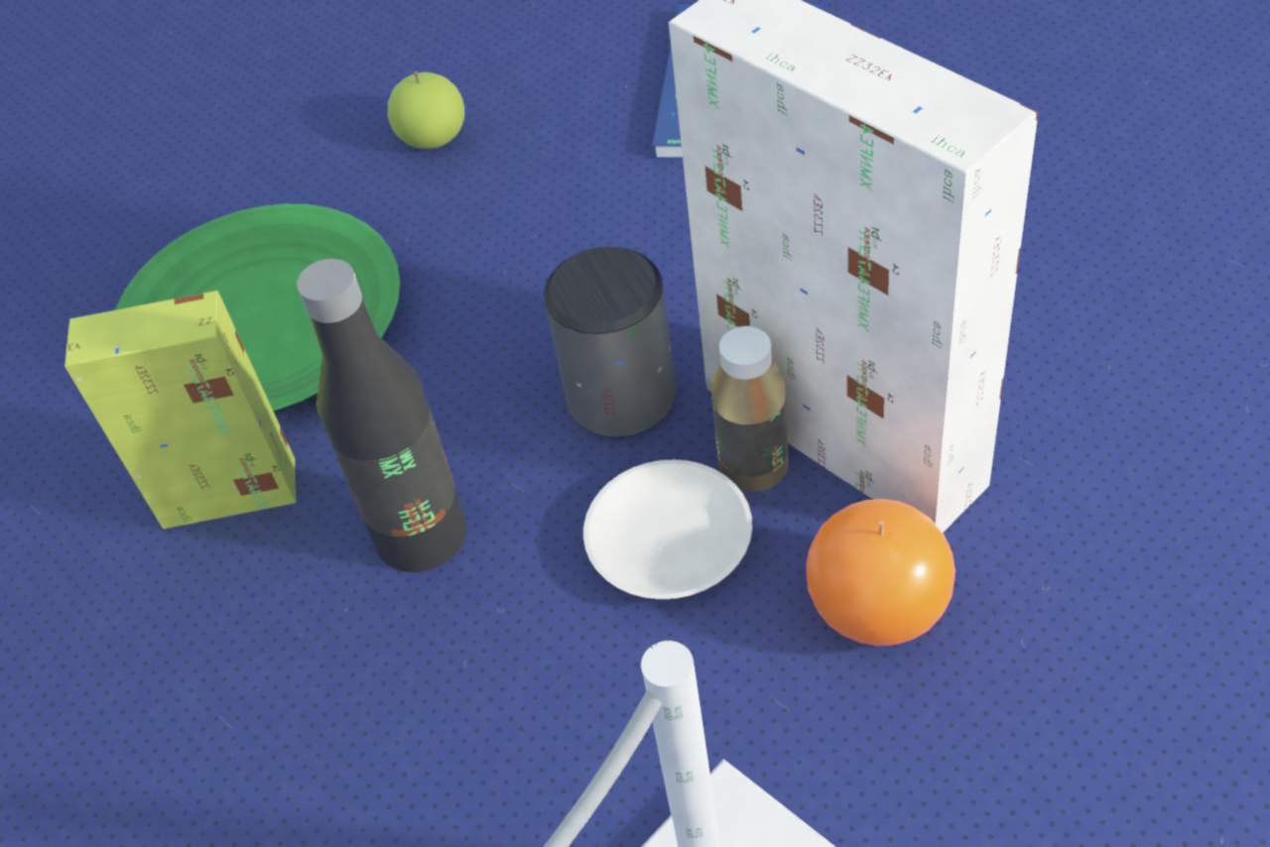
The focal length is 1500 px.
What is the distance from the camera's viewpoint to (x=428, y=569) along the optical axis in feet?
3.084

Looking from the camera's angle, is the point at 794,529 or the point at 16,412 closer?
the point at 794,529

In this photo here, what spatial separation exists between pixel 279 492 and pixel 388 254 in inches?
8.34

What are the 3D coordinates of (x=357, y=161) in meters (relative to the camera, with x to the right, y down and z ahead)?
(-0.221, -0.209, 1.197)

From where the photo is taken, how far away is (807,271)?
0.832 meters

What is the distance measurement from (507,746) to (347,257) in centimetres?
42.2

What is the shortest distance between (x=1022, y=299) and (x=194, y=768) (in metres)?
0.615

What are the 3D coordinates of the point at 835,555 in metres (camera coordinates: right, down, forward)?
(0.111, 0.073, 0.833)

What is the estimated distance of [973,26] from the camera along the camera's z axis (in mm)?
1223

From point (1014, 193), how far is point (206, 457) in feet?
1.681

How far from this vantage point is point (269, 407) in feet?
3.155

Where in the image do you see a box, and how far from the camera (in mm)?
(183, 408), 899 mm

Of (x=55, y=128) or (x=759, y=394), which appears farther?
(x=55, y=128)

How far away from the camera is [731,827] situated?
797 millimetres

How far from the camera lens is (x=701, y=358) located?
3.372 ft

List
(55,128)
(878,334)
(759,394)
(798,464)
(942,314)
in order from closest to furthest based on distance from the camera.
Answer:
(942,314) → (878,334) → (759,394) → (798,464) → (55,128)

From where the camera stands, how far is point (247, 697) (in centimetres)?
89.6

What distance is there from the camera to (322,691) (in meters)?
0.893
